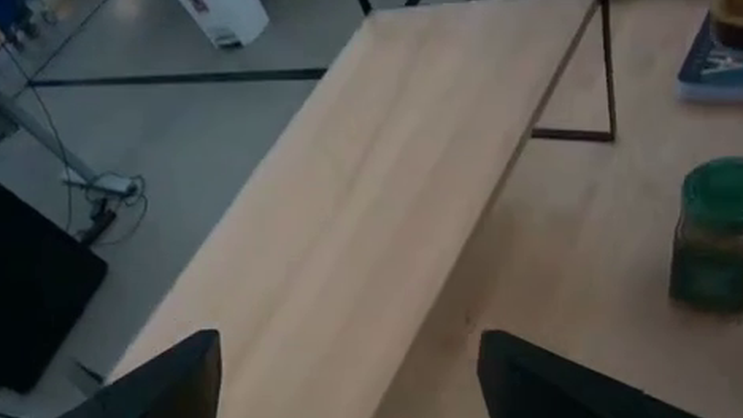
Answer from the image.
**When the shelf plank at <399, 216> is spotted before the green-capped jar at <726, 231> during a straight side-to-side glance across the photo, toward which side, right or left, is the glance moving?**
right

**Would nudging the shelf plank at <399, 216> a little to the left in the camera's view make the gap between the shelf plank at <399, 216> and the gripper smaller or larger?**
smaller

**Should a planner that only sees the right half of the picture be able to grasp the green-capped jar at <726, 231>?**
yes

